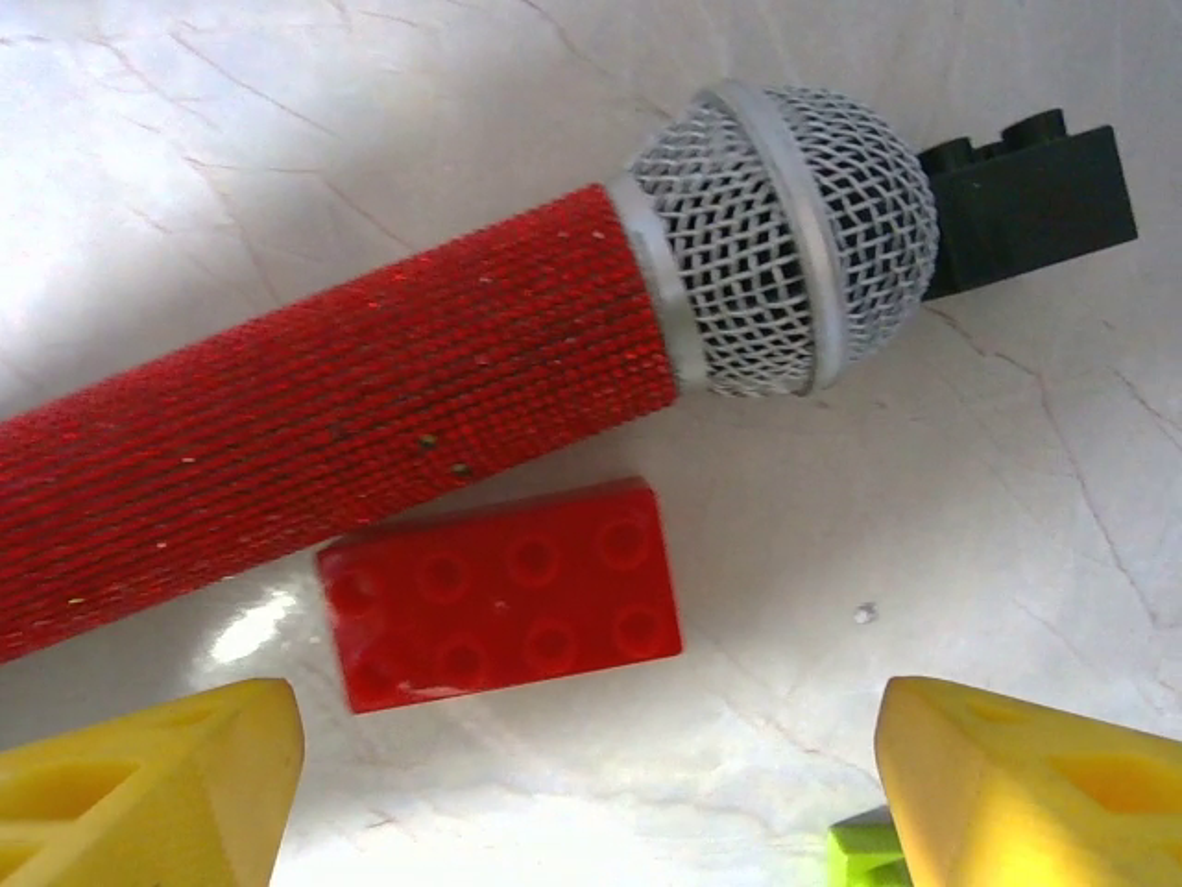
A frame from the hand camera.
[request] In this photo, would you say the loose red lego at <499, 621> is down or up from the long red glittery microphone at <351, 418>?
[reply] Down.
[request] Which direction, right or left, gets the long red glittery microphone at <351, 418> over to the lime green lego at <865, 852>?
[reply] Right.
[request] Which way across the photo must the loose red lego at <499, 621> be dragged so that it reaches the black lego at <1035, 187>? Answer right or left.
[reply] Right.
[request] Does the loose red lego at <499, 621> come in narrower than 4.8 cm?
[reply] Yes.
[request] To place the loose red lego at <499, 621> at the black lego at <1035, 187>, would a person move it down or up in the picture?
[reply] Up.
